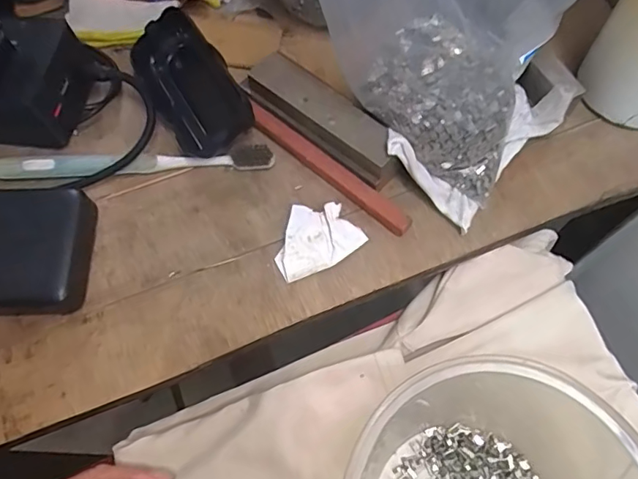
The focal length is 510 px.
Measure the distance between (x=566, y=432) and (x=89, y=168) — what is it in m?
0.332

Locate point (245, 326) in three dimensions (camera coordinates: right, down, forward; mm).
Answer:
(-42, 50, 291)

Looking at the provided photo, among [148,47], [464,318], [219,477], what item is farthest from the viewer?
[148,47]

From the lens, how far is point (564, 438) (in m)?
0.294

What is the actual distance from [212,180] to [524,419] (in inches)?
9.48

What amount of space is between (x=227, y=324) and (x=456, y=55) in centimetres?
22.3

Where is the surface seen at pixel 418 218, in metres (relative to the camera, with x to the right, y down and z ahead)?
(0.062, -0.013, 0.315)

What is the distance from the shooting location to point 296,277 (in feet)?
0.989

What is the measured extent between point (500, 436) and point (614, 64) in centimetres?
23.8

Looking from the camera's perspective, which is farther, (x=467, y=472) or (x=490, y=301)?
(x=490, y=301)

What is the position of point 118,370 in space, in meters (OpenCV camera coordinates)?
(-0.112, 0.073, 0.284)

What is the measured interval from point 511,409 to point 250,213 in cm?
19.6

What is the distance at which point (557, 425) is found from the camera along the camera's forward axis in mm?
297

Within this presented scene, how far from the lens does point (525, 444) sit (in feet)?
0.964

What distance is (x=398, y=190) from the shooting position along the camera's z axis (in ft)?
1.066

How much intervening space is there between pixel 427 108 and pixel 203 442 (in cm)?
23.1

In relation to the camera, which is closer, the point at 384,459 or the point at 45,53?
the point at 384,459

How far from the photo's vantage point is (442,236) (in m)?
0.310

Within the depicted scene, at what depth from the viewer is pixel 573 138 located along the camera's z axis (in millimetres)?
338

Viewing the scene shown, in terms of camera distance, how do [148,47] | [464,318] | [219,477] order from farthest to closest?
1. [148,47]
2. [464,318]
3. [219,477]

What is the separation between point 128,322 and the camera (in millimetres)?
295

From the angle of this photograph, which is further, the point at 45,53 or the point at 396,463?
the point at 45,53

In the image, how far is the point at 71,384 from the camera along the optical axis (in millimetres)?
283
